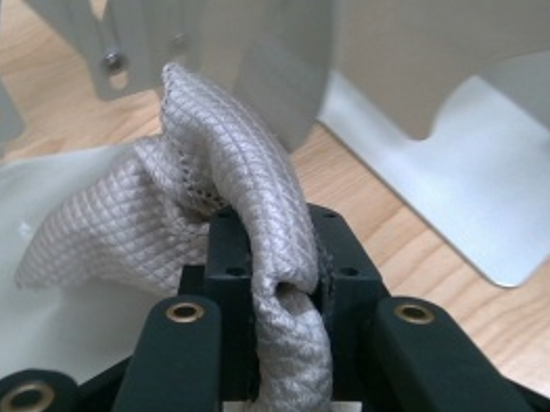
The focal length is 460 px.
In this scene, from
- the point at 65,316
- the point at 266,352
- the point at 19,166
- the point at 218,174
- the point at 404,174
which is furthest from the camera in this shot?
the point at 404,174

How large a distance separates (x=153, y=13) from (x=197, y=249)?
0.282ft

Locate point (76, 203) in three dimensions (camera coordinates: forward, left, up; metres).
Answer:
(0.122, 0.056, 0.001)

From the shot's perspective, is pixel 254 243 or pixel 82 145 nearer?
pixel 254 243

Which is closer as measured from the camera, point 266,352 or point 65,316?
point 266,352

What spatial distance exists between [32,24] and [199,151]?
18.0 cm

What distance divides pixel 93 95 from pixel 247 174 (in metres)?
0.148

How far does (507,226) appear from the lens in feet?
0.660

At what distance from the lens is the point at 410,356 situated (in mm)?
64

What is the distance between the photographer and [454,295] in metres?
0.182

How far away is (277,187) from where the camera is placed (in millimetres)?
89

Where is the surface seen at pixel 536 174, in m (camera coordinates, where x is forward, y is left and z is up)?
(0.217, -0.117, 0.014)

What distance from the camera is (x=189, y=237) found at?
0.122m

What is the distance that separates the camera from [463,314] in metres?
0.179

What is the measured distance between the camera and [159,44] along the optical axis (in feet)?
0.538

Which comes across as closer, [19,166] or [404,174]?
[19,166]

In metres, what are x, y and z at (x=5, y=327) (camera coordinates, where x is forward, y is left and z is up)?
(0.152, 0.096, -0.043)

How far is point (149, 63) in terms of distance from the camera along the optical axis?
0.552ft

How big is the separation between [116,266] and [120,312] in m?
0.041

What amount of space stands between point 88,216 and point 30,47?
5.74 inches

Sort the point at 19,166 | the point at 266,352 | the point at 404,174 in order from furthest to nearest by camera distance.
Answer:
the point at 404,174, the point at 19,166, the point at 266,352

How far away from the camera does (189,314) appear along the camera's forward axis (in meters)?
0.073
